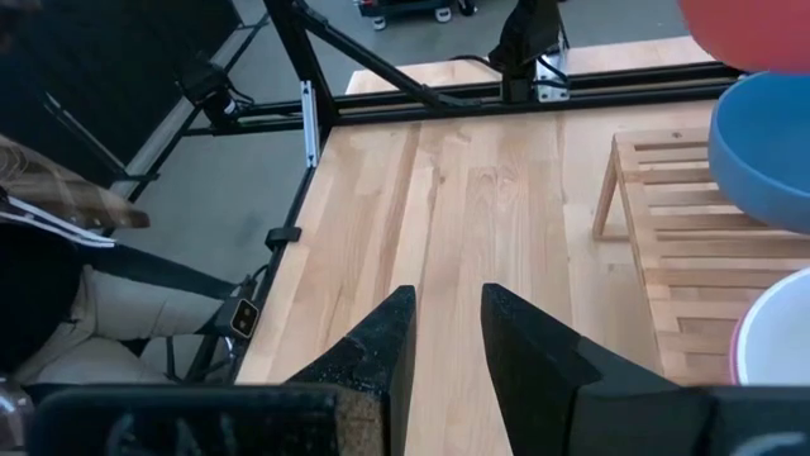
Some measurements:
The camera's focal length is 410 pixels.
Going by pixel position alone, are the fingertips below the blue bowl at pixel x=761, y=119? Yes.
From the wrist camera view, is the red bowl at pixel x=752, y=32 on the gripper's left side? No.
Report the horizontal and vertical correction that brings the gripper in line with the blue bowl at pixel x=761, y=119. 0.284 metres to the right / 0.024 metres up.
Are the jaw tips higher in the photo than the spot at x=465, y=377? Yes.
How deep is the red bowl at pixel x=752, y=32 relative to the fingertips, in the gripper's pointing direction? 0.154 metres.
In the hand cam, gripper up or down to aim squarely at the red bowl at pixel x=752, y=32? Up.
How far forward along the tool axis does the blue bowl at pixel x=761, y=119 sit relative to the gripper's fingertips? 0.251 metres.
